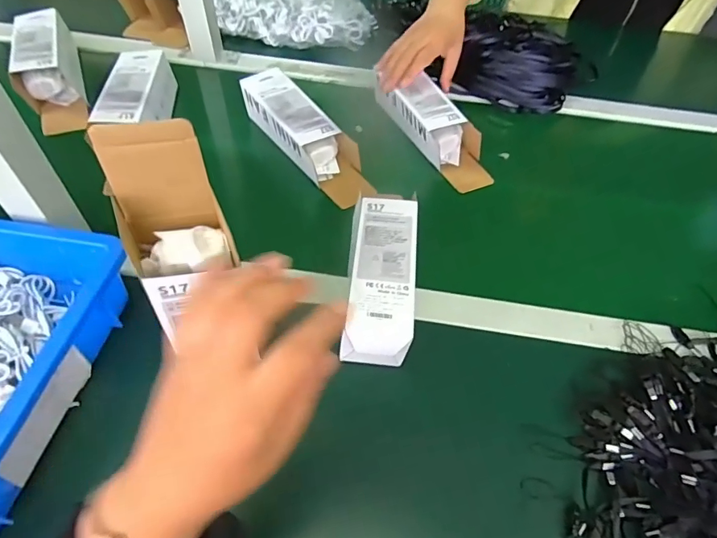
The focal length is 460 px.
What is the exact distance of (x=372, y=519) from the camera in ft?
1.702

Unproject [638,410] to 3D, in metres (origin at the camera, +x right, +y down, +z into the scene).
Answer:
(0.261, 0.132, 0.419)

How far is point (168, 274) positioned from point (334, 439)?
312 mm

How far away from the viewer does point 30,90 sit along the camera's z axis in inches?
26.76

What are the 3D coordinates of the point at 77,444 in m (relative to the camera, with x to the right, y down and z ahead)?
(-0.256, 0.160, 0.420)

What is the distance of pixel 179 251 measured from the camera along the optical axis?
1.012ft

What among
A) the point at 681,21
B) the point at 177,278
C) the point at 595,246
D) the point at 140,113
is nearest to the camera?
the point at 177,278

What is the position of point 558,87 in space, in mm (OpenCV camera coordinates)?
(331, -300, 756)

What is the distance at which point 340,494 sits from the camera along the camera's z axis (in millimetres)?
518

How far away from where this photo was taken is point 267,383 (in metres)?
0.217

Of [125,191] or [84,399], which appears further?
[84,399]

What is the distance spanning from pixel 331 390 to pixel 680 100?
3.887ft

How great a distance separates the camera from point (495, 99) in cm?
75.8

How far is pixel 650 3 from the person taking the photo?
2.987 ft

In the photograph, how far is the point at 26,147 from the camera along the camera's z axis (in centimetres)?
41.8

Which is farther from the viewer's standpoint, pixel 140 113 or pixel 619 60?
pixel 619 60

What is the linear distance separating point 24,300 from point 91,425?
13.9cm

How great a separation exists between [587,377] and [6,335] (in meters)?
0.546

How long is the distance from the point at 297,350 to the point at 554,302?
0.509 meters

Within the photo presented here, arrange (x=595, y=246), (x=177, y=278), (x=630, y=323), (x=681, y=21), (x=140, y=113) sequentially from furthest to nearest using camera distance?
(x=681, y=21) > (x=595, y=246) > (x=140, y=113) > (x=630, y=323) > (x=177, y=278)

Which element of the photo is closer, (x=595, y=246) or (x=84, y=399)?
(x=84, y=399)

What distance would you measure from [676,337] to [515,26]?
66.3cm

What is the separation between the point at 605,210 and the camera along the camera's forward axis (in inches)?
30.06
